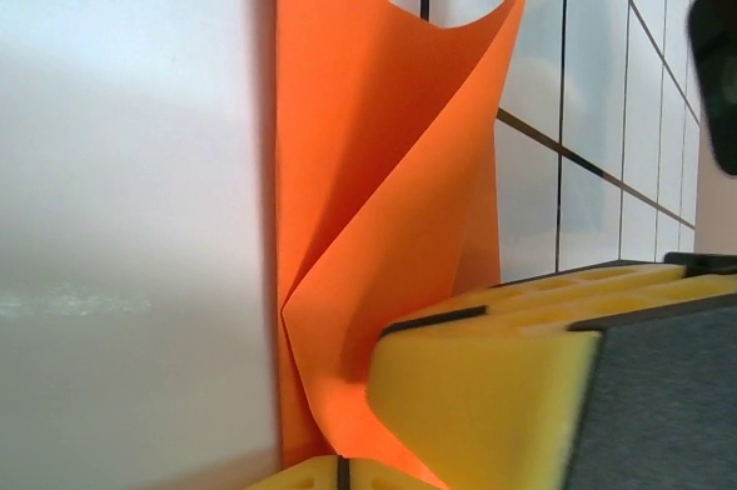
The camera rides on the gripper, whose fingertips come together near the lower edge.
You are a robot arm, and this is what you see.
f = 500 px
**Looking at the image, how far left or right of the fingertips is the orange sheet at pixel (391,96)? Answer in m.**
0.010 m right.

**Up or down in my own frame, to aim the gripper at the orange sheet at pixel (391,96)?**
Up.

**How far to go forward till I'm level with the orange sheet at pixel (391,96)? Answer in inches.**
1.9 in.

